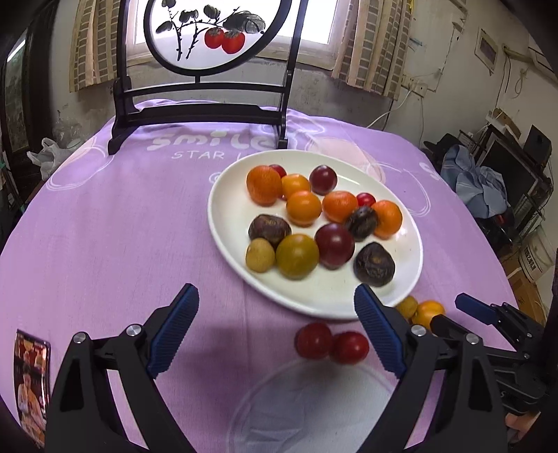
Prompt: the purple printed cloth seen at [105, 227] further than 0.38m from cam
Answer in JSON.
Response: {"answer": false}

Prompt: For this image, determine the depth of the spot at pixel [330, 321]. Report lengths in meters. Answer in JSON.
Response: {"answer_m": 0.176}

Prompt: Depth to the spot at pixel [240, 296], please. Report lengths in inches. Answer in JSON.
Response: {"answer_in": 7.1}

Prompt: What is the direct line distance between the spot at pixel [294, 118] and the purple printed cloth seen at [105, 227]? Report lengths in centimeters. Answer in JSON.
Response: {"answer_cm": 46.0}

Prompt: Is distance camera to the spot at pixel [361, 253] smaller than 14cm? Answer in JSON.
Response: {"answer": false}

